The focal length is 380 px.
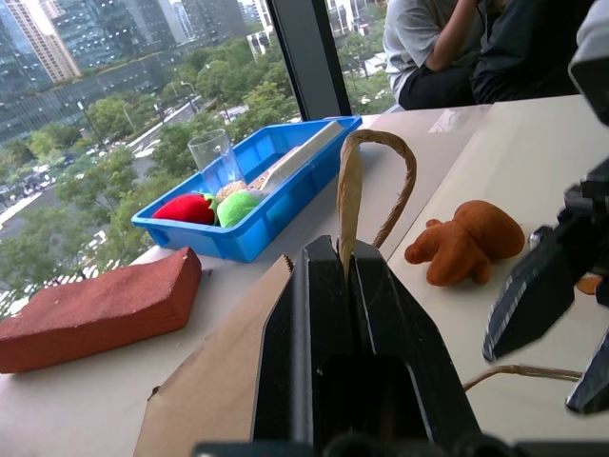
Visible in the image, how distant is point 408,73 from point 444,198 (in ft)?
2.742

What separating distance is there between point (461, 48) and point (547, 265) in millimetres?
1060

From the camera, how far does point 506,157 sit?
1.584 ft

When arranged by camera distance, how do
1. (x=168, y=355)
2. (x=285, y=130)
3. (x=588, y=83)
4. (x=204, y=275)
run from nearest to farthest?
1. (x=588, y=83)
2. (x=168, y=355)
3. (x=204, y=275)
4. (x=285, y=130)

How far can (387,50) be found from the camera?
3.808ft

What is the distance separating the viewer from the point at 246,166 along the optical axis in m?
0.705

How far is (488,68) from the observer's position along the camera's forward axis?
0.846 m

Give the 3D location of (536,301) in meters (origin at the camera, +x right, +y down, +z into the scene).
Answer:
(0.094, 0.029, 0.151)

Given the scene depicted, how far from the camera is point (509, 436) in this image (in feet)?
0.684

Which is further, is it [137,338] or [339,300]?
[137,338]

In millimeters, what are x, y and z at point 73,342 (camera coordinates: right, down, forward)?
(-244, 119, 398)

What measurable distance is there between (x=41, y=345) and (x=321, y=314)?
450 mm

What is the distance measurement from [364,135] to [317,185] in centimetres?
46.2

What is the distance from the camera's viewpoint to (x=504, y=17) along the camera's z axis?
795 millimetres

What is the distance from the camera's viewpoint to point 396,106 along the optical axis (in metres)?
1.308

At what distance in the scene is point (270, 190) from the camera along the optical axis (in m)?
0.506

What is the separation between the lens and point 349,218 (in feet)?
0.275

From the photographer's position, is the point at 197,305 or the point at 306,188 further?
the point at 306,188

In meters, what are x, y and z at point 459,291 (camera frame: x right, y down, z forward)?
(0.132, 0.052, 0.319)

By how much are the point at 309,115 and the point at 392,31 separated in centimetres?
36.1

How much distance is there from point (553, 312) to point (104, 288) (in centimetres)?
44.6

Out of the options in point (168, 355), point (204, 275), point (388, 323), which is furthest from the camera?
point (204, 275)

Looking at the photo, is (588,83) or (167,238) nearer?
(588,83)
